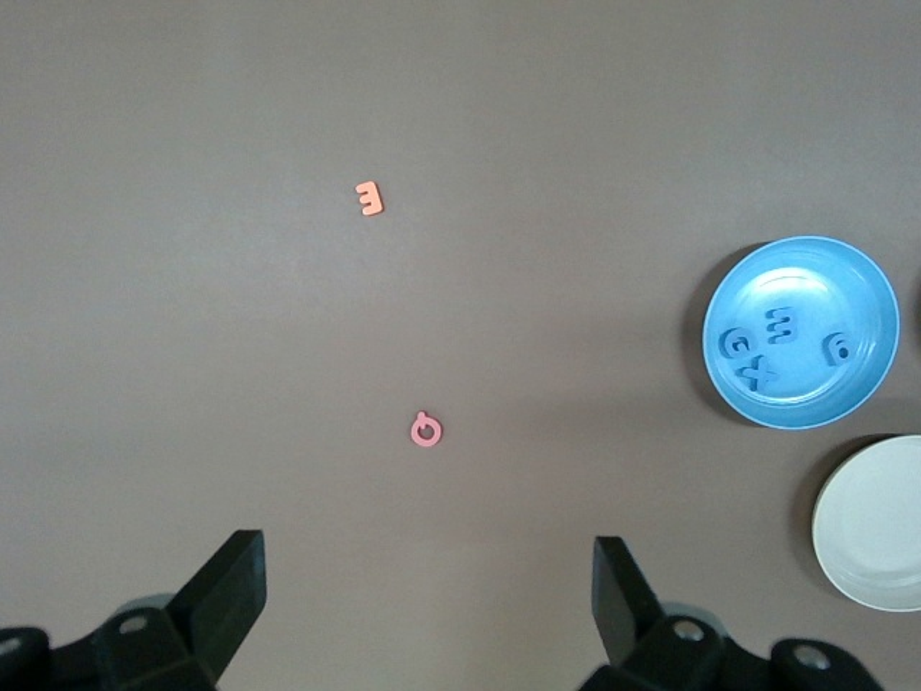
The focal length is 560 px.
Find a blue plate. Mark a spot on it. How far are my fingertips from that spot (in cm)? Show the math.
Where the fingertips would meet: pixel (430, 562), depth ≈ 16.4 cm
Blue plate: pixel (800, 324), depth ≈ 58.5 cm
Forward = object depth − fingertip depth = 58.5 − 16.4 = 42.1 cm
Right of the fingertips ≈ 36.5 cm
Down from the fingertips ≈ -9.1 cm
Total distance = √(forward² + right² + down²) = √(42.1² + 36.5² + (-9.1)²) = 56.5 cm
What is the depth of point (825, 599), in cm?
63.2
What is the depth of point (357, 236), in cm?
58.6
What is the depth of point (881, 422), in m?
0.603
